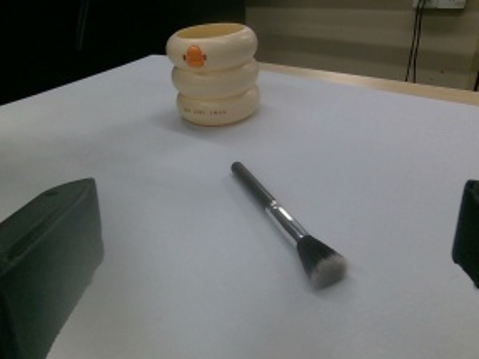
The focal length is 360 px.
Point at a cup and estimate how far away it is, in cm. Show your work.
Position in the image: (214, 75)
Edges: (172, 77), (257, 72)
Apparent span = sqrt((257 - 172)^2 + (77 - 72)^2) = 85 px
Actual span: about 9.6 cm
Depth = focal length * actual span / apparent span = 360 * 9.6 / 85 = 40.7 cm
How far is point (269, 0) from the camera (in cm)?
164.0
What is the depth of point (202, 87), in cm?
38.8
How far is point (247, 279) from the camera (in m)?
0.223
